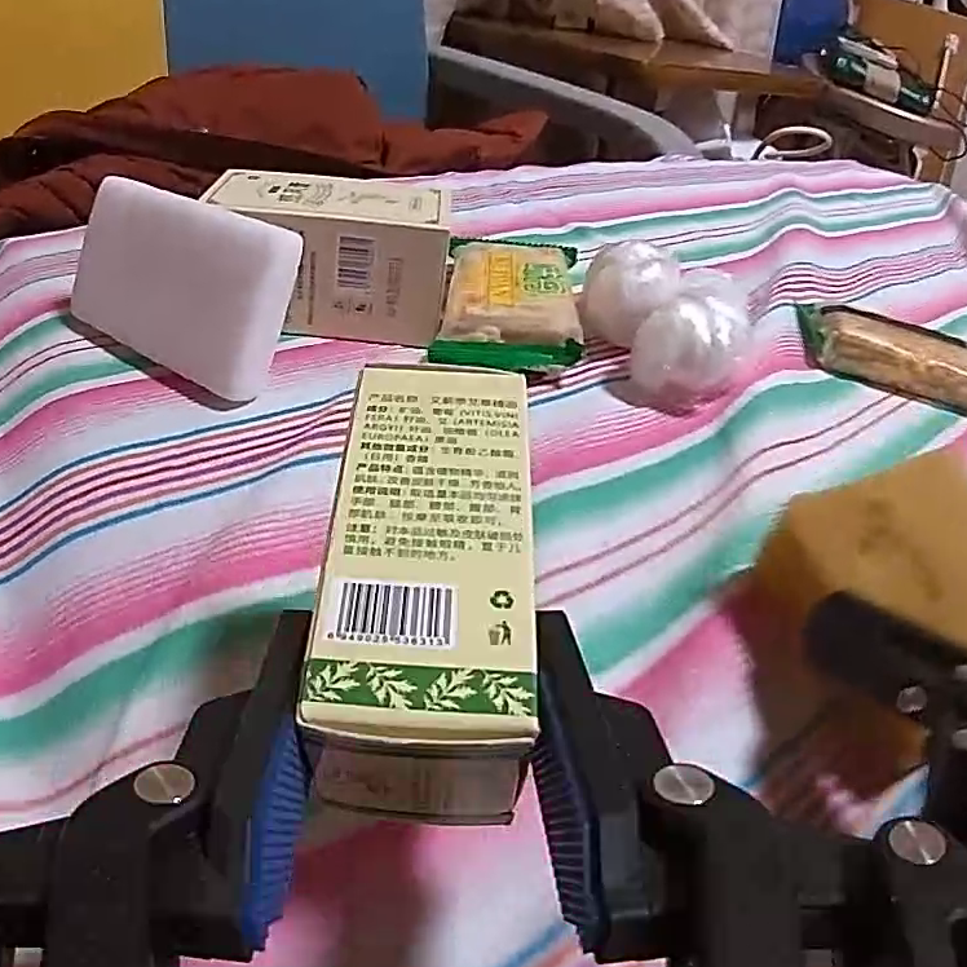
**Hey, how wide's the white foam block, in mm?**
57 millimeters

**Could you tell me whether the cream carton at [420, 670] would fit into a gap 60 millimeters wide? (Y/N)**
Y

**Which of the cream carton at [420, 670] and the white foam block is at the front, depth-wise?**
the cream carton

**Give an estimate of the distance between the cream carton at [420, 670] and the white foam block at [176, 279]. (in mm)**
196 millimeters

